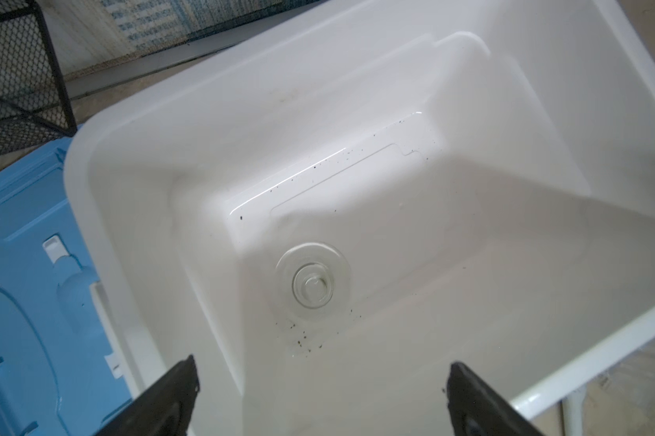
Estimate how far the white bin at [473, 141] sits to the left or right of the gripper tips. Answer in inches. Just the number. Positive means right.
=> 6.3
Gripper needs to go left or right to reach the blue lid at [33, 341]?
=> left
The blue lid at [33, 341]: still ahead of the fingertips after they advance 3in in the direction they face? True or false?
=> true
If the hand keeps moving straight where it points, how far until the fingertips are level with the white bin at [473, 141] in inches? Just the number.
=> 8.5
